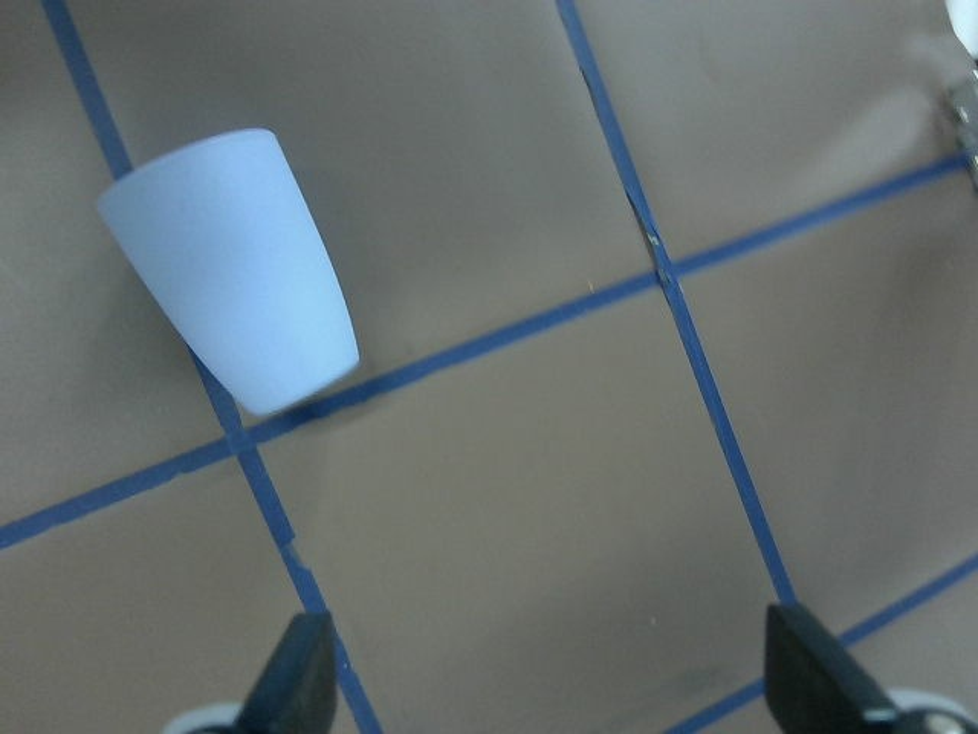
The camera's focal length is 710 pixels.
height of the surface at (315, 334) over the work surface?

6.1 cm

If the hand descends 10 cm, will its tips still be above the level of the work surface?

yes

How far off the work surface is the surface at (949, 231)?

0.0 cm

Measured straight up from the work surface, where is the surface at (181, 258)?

6.8 cm

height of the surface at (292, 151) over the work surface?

0.0 cm

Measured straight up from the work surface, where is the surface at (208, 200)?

7.7 cm

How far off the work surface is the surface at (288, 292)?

6.6 cm

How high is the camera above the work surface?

36.0 cm

